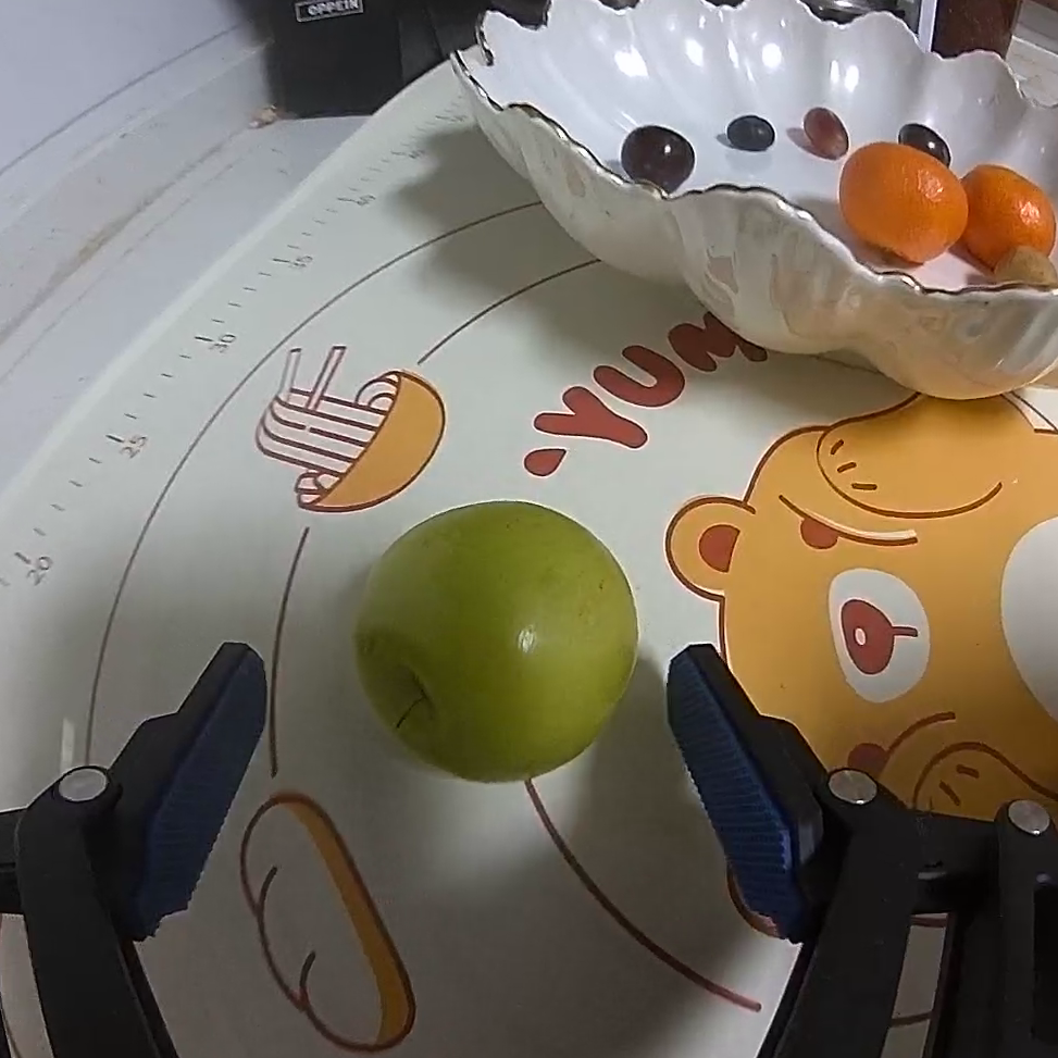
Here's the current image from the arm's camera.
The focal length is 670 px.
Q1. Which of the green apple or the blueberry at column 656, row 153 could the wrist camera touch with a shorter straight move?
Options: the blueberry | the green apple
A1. the green apple

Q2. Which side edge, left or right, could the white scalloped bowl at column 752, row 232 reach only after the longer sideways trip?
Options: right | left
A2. left

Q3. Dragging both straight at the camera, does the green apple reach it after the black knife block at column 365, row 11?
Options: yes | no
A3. no

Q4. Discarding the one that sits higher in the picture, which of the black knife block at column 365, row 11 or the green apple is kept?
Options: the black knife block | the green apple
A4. the green apple

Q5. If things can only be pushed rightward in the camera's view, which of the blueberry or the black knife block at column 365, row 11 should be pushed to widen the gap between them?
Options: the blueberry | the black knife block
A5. the blueberry

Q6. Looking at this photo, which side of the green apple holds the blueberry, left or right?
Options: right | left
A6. right

